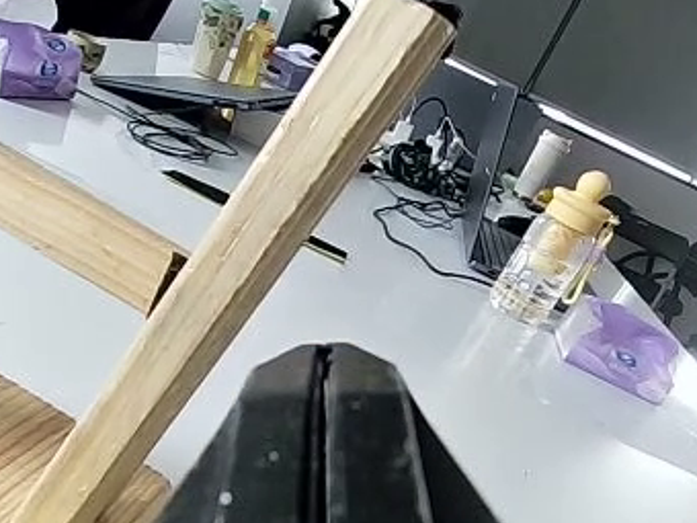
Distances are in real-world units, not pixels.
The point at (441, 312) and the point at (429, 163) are 0.57m apart.
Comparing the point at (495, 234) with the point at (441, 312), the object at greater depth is the point at (495, 234).
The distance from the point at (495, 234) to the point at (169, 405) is 0.93m.
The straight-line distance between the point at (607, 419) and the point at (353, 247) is 0.33m.
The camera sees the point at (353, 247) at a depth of 0.73m.
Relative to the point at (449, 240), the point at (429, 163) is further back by 0.25m.
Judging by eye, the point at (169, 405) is 0.19m from the camera.
